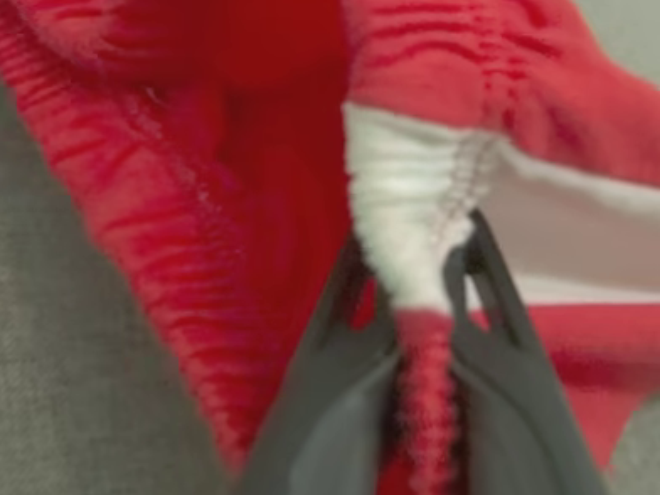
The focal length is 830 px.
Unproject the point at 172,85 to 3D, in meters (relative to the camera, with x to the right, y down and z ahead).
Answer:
(-0.027, -0.028, 0.143)

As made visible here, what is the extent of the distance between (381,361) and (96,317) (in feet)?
0.272

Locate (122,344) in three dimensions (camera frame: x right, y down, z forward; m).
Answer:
(-0.036, 0.017, 0.151)

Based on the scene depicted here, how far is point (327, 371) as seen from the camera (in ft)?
0.266

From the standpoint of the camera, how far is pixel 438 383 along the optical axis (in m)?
0.081

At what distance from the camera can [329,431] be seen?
75 mm

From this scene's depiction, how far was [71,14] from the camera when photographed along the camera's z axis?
0.454 ft

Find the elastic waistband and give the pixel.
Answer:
(409,191)

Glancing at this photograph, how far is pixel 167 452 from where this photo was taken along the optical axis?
5.75 inches

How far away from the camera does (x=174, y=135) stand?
0.141 metres

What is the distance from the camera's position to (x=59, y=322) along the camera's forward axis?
5.77 inches

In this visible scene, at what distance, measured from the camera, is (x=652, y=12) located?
463mm
